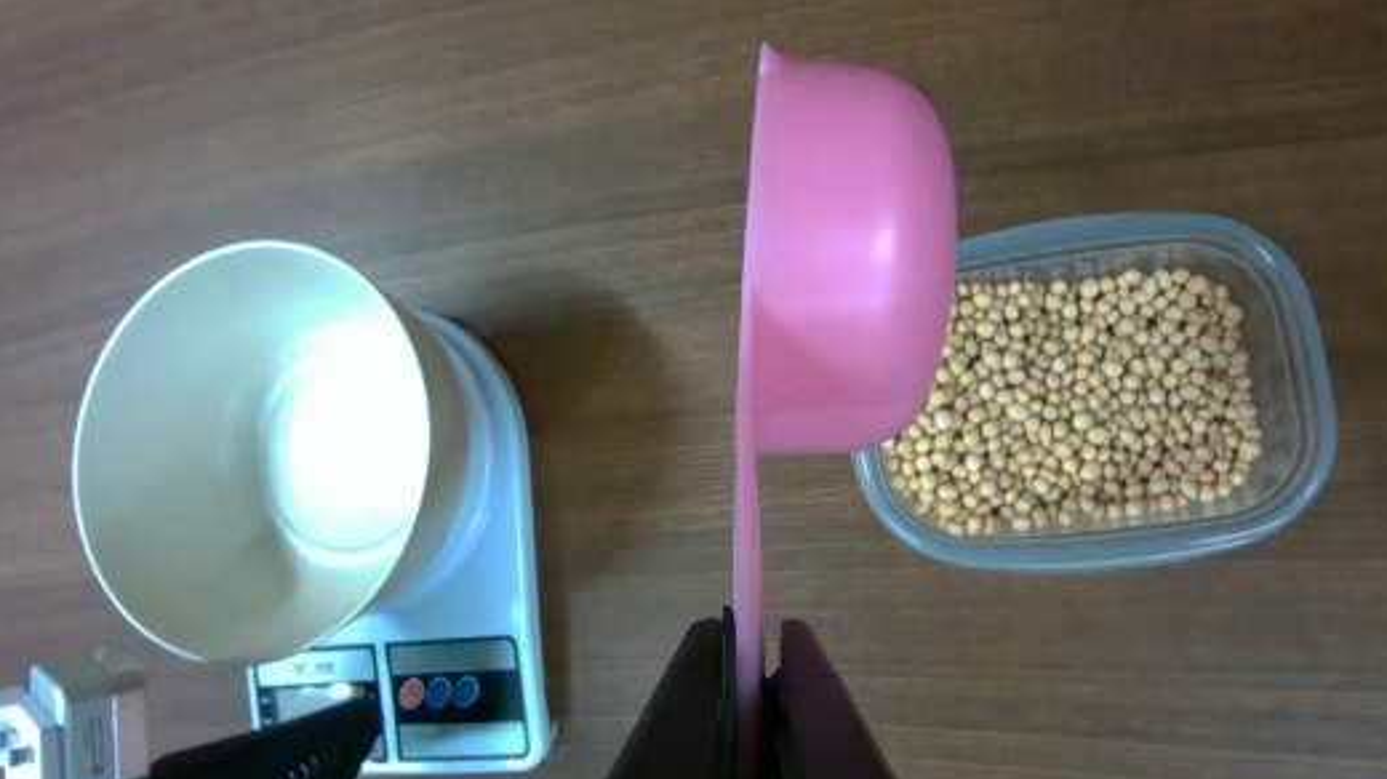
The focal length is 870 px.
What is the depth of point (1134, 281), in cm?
33.4
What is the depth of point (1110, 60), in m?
0.388
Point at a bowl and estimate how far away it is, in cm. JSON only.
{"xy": [1073, 249], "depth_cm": 31.3}
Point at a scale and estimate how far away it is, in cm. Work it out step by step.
Pixel: (438, 654)
Edge pixels: (367, 773), (527, 448)
Span in pixels = √((527 - 367)² + (773 - 448)²) = 362 px
Actual span ≈ 17.2 cm
Distance = focal length × actual span / span in pixels = 870 × 17.2 / 362 = 41.3 cm
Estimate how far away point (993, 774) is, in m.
0.357
